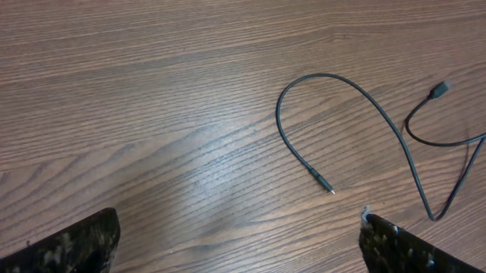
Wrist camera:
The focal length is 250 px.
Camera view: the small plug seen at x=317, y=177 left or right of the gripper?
Right
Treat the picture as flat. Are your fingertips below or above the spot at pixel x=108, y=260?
Above
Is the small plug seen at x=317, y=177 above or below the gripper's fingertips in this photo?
Above
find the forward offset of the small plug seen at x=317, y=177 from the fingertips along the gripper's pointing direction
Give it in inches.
Around 7.3 in
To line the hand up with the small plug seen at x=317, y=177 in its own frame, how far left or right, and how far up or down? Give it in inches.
3.7 in right, 4.3 in down
